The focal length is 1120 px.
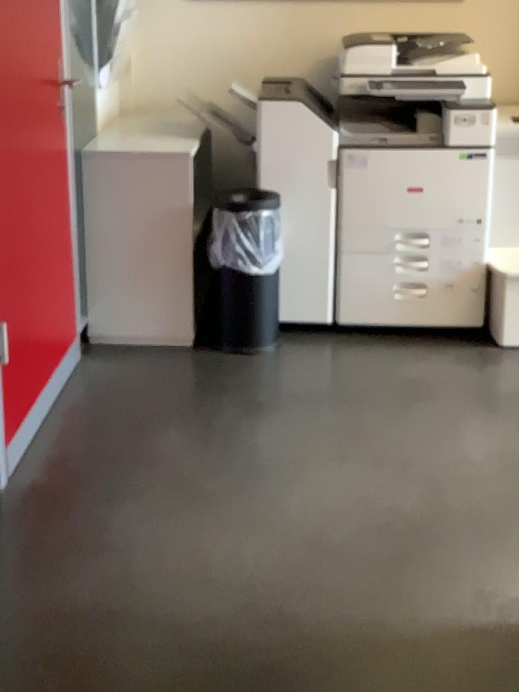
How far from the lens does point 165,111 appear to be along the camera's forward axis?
4.69m

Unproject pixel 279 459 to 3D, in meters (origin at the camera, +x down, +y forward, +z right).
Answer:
(0.35, 3.49, 0.06)

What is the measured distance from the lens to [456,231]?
4.33 metres

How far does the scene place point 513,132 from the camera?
14.2ft

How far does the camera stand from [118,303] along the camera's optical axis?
4294 mm

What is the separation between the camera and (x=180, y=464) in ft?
11.3

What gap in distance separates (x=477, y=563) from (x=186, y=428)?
3.72 ft

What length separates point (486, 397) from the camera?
3.96m

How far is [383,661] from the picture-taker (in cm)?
256

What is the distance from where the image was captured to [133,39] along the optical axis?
15.5 ft

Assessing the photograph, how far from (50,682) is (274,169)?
2.32 metres

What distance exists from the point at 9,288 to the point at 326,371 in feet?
4.28

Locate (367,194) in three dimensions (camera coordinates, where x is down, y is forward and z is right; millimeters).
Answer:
(-580, 4272, 417)

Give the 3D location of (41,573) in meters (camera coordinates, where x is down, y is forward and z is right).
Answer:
(0.57, 2.87, -0.55)

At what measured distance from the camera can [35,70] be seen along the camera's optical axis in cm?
339
